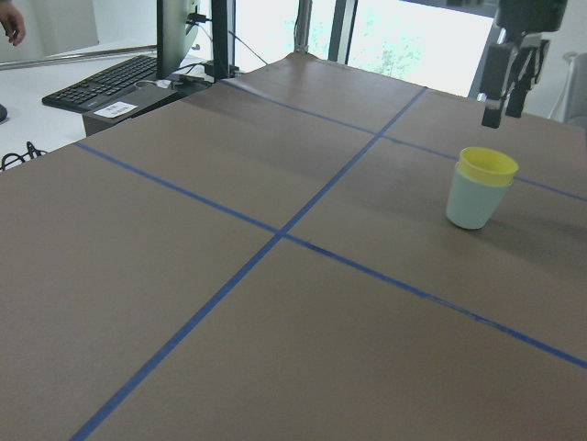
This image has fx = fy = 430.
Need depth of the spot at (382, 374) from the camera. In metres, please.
~0.405 m

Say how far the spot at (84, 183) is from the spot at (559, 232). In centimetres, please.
~68.7 cm

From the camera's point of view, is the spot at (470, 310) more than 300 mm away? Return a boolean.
true

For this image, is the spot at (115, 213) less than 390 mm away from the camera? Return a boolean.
false

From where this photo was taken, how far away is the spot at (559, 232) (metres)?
~0.623 m

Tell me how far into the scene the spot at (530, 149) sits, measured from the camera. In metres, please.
~0.842 m

